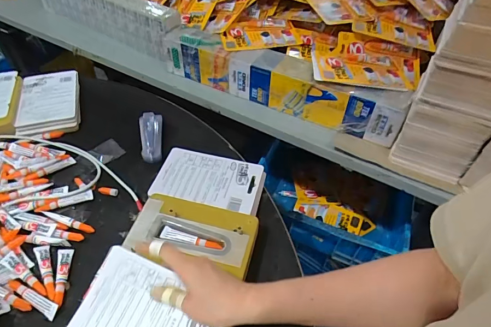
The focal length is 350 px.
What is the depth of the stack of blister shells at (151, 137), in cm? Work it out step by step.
Endpoints: (150, 111), (150, 163)
Actual size ≈ 9.8 cm
Size in pixels = 163 - 111 = 52 px
Depth = focal length × actual size / size in pixels = 350 × 9.8 / 52 = 66.0 cm
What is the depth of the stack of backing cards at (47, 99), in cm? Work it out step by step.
Endpoints: (18, 103), (79, 103)
Actual size ≈ 13.1 cm
Size in pixels = 79 - 18 = 61 px
Depth = focal length × actual size / size in pixels = 350 × 13.1 / 61 = 75.2 cm
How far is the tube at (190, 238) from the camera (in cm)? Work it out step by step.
Endpoints: (161, 232), (222, 245)
Actual size ≈ 8.7 cm
Size in pixels = √((222 - 161)² + (245 - 232)²) = 62 px
Depth = focal length × actual size / size in pixels = 350 × 8.7 / 62 = 49.1 cm
